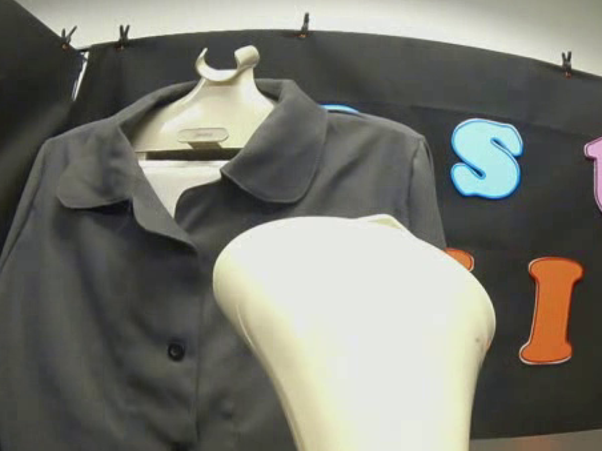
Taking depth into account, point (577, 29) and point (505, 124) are 59.6in apart.
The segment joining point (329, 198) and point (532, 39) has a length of 83.0in.
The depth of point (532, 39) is 71.6in.
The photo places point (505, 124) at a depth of 42.8in.
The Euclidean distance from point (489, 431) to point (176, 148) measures 41.7in.
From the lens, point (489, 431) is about 36.8in away.
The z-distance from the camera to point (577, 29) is 72.2in.
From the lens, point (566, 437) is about 17.8in away.
